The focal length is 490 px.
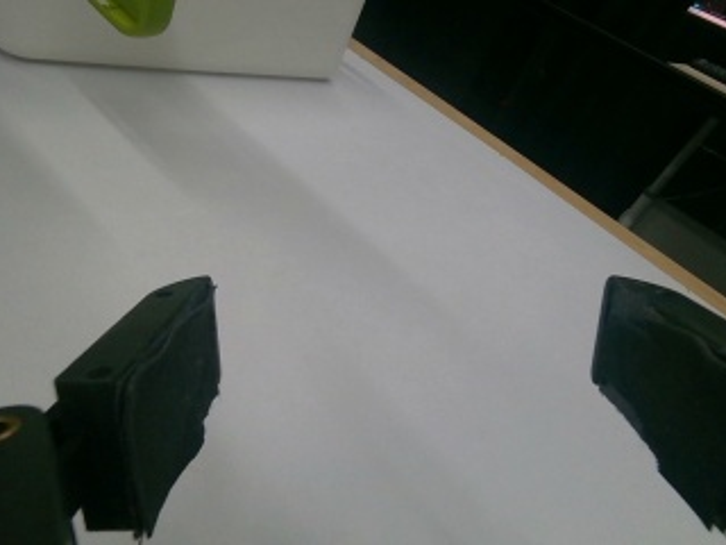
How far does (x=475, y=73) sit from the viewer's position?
153.6cm

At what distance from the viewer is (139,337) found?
0.070 metres

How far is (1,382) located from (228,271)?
0.314 ft

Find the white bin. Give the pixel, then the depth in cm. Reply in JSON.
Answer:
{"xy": [223, 39], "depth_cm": 36.2}

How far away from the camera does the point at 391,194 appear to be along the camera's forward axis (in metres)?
0.337

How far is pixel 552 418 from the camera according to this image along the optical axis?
8.97 inches

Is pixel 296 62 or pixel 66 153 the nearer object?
pixel 66 153

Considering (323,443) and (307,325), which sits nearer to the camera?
(323,443)

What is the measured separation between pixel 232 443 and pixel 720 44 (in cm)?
173.1

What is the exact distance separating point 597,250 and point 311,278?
257 mm

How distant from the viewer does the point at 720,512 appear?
6.8cm

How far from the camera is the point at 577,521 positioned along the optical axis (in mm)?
191

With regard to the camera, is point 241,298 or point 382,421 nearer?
point 382,421

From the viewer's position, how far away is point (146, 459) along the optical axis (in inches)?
2.50

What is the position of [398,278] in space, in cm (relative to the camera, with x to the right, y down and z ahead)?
(1.9, 0.3, 26.7)

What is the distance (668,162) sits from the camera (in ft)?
5.059

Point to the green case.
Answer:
[134, 14]

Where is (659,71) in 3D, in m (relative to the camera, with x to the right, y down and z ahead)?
(0.606, -0.411, 1.004)

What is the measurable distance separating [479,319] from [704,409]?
0.196 metres
